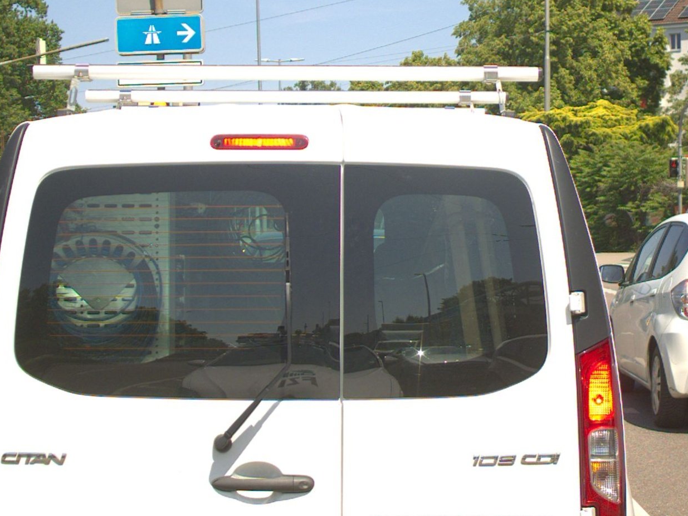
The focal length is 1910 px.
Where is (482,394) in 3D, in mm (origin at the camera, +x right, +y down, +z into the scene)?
(318, 311, 4390)

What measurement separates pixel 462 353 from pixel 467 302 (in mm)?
239

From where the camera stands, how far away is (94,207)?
4530 millimetres

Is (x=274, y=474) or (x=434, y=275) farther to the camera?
(x=434, y=275)

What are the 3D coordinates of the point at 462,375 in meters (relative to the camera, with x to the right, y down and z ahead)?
(0.31, 0.31, 5.03)

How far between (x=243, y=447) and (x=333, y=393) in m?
0.24

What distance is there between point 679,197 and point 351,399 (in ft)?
206

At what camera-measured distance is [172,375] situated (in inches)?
181

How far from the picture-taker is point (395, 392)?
4426 mm

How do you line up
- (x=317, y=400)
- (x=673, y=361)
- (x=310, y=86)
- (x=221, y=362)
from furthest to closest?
(x=673, y=361) > (x=221, y=362) > (x=310, y=86) > (x=317, y=400)

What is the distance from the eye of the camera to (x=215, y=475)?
441cm

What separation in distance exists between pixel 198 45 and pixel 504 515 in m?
22.2

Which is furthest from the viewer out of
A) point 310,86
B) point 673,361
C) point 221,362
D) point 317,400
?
point 673,361

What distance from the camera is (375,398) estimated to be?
14.1ft

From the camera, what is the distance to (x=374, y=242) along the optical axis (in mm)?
4435

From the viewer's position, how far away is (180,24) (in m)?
26.2

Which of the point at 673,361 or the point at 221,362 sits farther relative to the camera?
the point at 673,361

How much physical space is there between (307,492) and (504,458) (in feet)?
1.53

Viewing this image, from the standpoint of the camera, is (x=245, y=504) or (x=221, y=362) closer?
(x=245, y=504)

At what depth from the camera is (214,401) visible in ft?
14.3

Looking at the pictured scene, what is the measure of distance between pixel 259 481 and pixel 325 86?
981 millimetres

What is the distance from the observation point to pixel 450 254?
497cm

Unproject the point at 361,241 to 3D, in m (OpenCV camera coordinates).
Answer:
(0.04, -0.04, 4.36)
